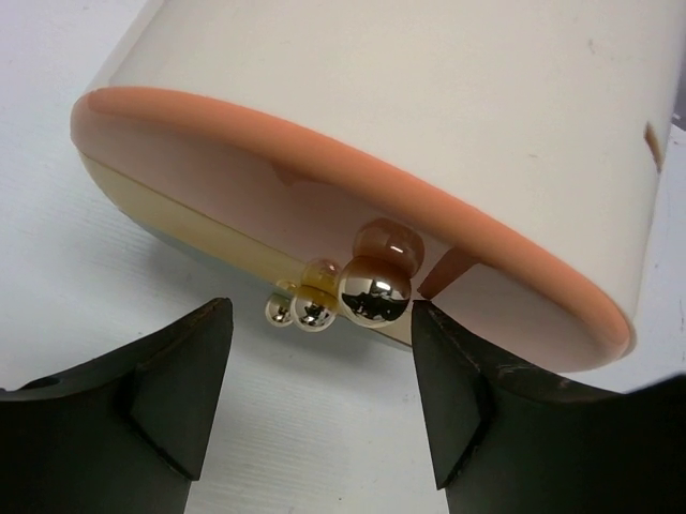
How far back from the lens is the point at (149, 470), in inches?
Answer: 3.4 in
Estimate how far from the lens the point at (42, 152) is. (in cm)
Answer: 29.8 cm
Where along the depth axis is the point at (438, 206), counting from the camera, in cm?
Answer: 9.2 cm
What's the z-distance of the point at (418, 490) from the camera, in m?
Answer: 0.345 m
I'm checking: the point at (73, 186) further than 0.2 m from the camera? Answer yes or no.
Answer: yes
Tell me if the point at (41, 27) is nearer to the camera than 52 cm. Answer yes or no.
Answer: yes
